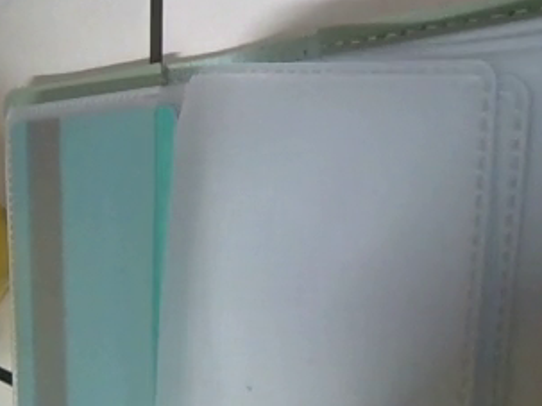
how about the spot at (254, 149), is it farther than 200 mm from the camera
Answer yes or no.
No.

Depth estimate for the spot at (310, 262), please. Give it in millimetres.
100

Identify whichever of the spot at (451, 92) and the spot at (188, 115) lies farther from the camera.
spot at (188, 115)

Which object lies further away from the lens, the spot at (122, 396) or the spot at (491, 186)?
spot at (122, 396)

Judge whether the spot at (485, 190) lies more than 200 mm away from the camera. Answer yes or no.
No.

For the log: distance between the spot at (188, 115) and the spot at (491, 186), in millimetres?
53

